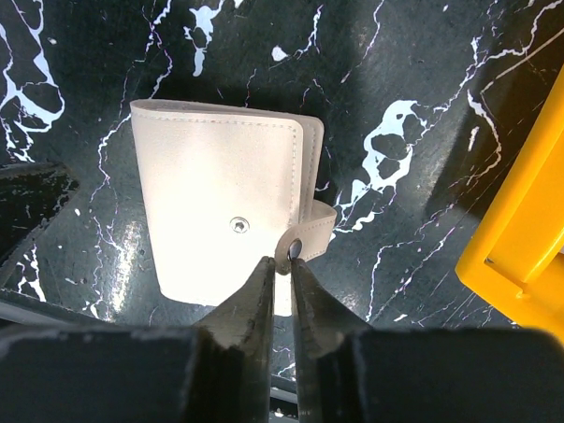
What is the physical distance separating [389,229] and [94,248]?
6.41 inches

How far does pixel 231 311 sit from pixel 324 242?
87 millimetres

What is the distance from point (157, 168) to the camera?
6.19 inches

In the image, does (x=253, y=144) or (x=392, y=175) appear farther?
(x=392, y=175)

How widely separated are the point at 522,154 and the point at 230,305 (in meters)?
0.120

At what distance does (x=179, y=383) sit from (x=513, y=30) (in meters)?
0.164

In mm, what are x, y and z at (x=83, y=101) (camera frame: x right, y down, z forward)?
(-87, -49, 163)

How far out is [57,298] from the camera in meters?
0.231

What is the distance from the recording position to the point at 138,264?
21.1 centimetres

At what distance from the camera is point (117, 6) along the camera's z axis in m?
0.142

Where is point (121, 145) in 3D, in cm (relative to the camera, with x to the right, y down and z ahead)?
(-7.5, -3.1, 17.3)

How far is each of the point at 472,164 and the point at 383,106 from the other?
51 millimetres

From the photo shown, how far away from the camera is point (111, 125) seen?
0.168 metres

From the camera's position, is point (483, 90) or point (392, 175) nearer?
point (483, 90)

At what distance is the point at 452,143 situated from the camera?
161mm

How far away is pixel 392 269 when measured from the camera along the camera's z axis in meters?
0.200

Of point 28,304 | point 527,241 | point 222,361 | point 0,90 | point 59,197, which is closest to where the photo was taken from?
point 222,361

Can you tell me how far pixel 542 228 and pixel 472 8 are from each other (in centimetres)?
8.5

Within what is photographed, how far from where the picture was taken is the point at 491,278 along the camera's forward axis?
149 mm

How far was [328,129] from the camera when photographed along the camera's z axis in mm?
162

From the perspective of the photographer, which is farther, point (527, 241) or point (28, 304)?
point (28, 304)

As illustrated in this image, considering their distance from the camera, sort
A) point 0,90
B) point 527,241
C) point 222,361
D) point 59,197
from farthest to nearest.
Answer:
point 0,90 → point 527,241 → point 59,197 → point 222,361

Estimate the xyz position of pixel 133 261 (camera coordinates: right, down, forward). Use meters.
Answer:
(-0.085, 0.029, 0.210)
